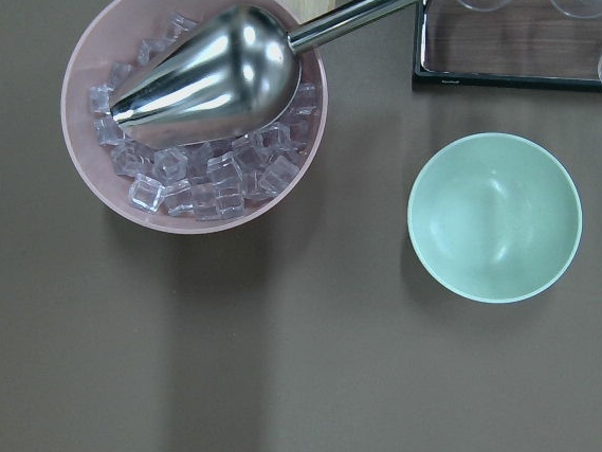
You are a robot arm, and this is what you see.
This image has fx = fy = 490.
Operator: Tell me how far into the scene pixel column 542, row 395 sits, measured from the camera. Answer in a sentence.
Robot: Pixel column 542, row 395 appears at a camera distance of 42.4 cm.
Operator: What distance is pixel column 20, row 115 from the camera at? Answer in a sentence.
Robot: The distance between the lens and pixel column 20, row 115 is 47.0 cm.
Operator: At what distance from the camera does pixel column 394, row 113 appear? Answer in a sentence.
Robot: From where the picture was taken, pixel column 394, row 113 is about 45.6 cm away.
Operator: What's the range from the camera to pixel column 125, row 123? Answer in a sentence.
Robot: Measured from the camera, pixel column 125, row 123 is 37.6 cm away.
